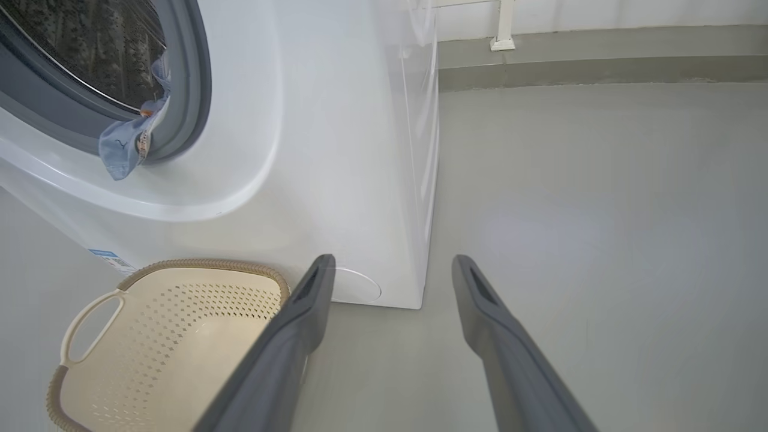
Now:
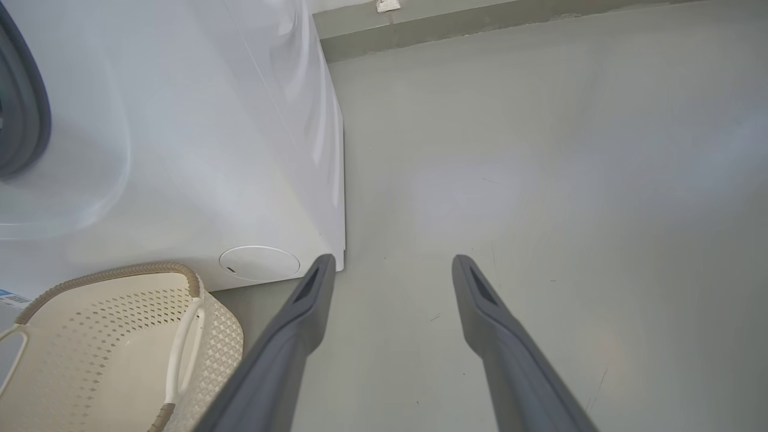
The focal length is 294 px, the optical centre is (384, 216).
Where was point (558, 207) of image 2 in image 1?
[680, 301]
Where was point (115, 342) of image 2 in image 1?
[192, 322]
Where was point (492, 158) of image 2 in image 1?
[603, 225]
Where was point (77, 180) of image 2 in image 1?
[211, 177]
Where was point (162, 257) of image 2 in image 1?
[258, 258]
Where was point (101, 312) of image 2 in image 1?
[188, 292]
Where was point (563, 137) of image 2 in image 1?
[691, 218]
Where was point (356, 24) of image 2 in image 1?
[466, 59]
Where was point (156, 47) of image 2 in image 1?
[334, 78]
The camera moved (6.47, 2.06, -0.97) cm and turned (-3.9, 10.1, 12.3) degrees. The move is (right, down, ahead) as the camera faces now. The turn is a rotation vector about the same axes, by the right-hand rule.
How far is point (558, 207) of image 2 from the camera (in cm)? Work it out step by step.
Match in image 1: (680, 301)
Lens distortion: too large to triangulate
Depth by eye: about 46.0 cm
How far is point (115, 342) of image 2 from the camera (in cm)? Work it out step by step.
Match in image 1: (192, 322)
Lens distortion: too large to triangulate
Depth by eye: about 43.8 cm
